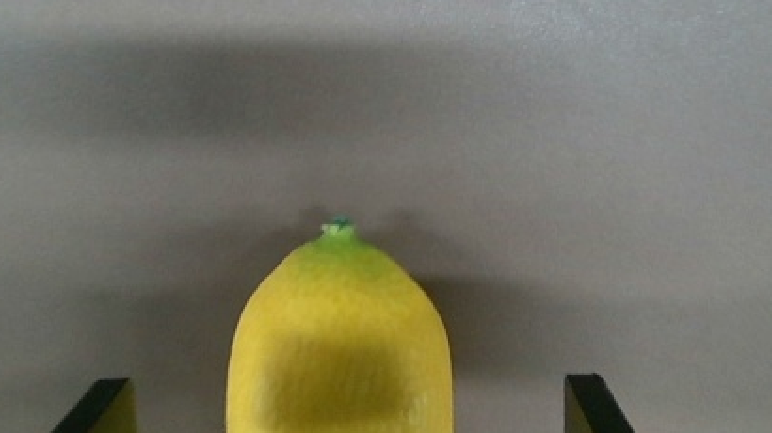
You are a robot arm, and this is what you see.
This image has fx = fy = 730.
Can you tell how far the lemon is from the camera in mm? Answer: around 174 millimeters
which direction should the robot hand go, and how much, to face the lemon straight on
[mm] Answer: left: 3 millimeters / down: 12 millimeters
